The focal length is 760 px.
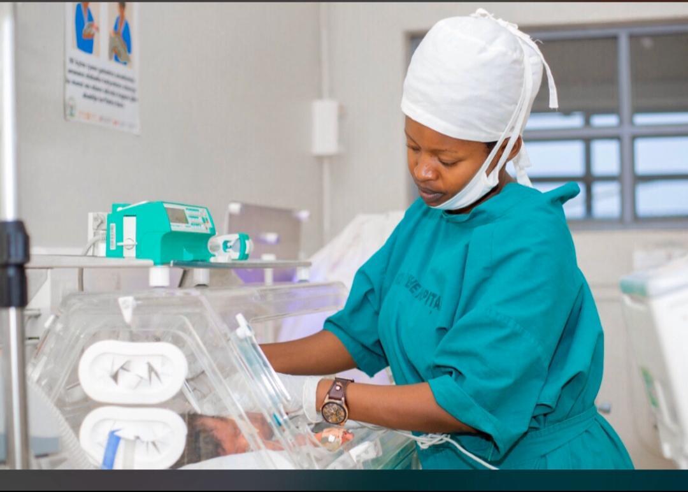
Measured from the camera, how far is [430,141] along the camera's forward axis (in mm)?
1286

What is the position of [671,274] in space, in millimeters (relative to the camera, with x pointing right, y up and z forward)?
(353, -31, 823)

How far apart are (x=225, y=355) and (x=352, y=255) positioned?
1653 millimetres

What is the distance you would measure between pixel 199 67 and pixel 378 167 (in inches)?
70.0

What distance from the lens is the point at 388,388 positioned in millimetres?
1208

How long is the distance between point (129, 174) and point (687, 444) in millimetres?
1839

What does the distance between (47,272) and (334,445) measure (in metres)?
0.71

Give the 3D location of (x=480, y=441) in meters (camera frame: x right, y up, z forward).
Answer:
(0.23, -0.33, 1.27)

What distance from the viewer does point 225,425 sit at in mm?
1100

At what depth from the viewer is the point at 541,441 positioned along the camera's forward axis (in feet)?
4.17

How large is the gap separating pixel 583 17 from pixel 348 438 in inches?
142

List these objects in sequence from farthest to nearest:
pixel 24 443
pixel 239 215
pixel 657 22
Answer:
pixel 657 22 > pixel 239 215 > pixel 24 443

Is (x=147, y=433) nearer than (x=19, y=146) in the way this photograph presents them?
Yes

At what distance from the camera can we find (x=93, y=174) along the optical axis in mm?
2102

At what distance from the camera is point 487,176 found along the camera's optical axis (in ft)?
4.39

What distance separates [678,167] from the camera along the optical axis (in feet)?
13.9

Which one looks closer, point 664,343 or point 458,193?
point 664,343

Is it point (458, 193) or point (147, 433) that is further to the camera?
point (458, 193)

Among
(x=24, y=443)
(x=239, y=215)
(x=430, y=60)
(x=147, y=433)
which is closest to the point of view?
(x=24, y=443)

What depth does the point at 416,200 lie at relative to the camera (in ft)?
5.33

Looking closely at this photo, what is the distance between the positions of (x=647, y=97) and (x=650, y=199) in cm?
58

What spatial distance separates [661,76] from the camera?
14.0 feet

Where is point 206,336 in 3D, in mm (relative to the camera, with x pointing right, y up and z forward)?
(-203, -134, 1125)
